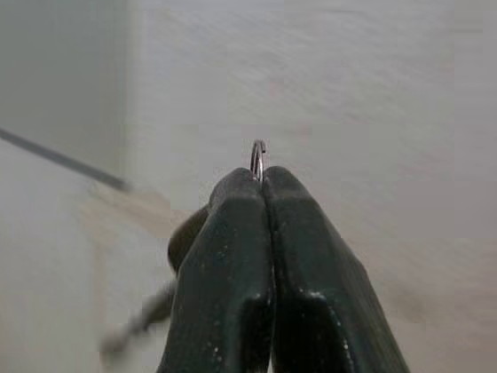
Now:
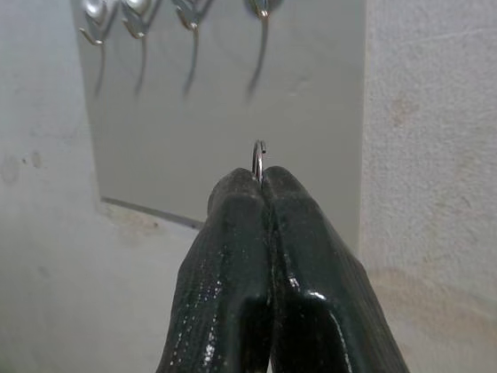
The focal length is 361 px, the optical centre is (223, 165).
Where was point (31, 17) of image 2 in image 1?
out of view
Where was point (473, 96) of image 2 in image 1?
[237, 14]
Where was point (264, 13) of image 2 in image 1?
out of view
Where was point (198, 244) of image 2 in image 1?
on the gripper
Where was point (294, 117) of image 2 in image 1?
[104, 26]
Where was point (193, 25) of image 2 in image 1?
out of view
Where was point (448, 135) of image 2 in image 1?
[219, 51]
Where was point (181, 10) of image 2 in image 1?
out of view
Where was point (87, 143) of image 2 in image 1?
out of view
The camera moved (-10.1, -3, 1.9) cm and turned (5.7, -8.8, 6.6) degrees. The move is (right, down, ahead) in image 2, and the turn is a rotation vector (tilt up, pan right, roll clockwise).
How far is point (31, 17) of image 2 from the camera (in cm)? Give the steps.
Match in image 1: out of view, so can't triangulate
Estimated depth ≈ 42.7 cm
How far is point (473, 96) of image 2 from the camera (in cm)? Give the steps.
Match in image 1: (237, 14)
Lens distortion: small
With the camera's turn undone = (237, 14) rotated by (-5.7, 8.8, -6.6) degrees = (276, 49)
Disparity in x = 276 - 473 = -197 px
Pixels from centre = 276 - 223 = 53 px
Depth = (focal length · move right - pixels from centre · move ahead) / disparity = (361 · (-10.1) - 53 · 1.9) / (-197) = (-3646.1 - 100.7) / (-197) = -3746.8 / (-197) = 19.0 cm
